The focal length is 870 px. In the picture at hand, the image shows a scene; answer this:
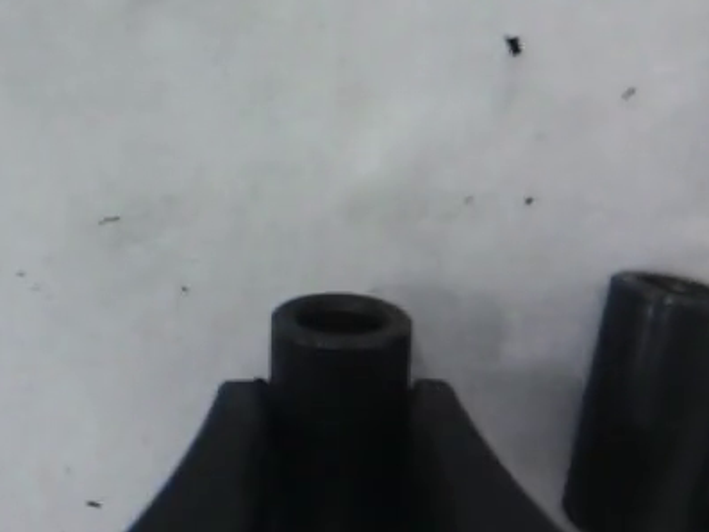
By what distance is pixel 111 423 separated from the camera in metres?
0.147

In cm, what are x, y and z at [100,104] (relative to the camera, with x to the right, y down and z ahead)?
(-4.0, -2.5, 13.6)

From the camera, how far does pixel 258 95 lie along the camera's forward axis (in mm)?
131

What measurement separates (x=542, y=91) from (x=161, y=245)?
0.208 feet

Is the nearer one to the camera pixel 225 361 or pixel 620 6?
pixel 620 6

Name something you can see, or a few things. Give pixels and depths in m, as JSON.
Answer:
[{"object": "upright black sleeve", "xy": [341, 427], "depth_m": 0.105}]

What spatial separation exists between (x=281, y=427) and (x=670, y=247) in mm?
62

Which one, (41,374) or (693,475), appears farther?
(41,374)

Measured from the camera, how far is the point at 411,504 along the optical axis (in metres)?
0.097

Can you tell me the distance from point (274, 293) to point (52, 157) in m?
0.042

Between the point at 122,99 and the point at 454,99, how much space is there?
52 mm

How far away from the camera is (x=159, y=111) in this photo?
13.4cm

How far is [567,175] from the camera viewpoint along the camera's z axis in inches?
5.00

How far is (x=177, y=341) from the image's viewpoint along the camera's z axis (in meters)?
0.142

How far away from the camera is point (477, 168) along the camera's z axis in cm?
12.9

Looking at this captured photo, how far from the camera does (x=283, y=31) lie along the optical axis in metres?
0.129

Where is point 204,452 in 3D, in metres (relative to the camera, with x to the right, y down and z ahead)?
(-0.016, 0.020, 0.095)
